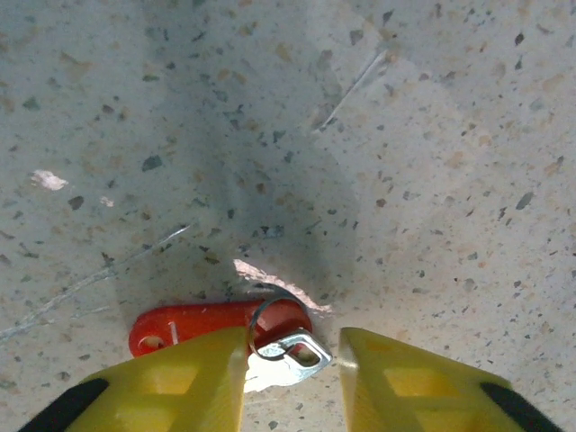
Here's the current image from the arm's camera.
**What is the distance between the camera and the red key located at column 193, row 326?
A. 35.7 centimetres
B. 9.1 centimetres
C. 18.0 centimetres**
B. 9.1 centimetres

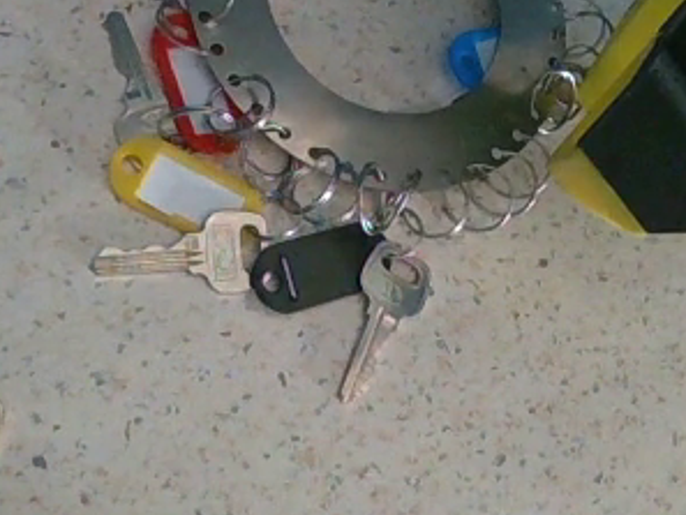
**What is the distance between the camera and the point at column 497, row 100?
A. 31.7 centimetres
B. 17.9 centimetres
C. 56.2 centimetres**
A. 31.7 centimetres

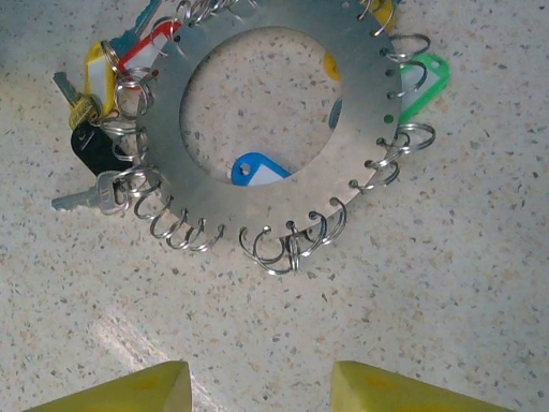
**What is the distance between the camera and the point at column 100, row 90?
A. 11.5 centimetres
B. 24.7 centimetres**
B. 24.7 centimetres

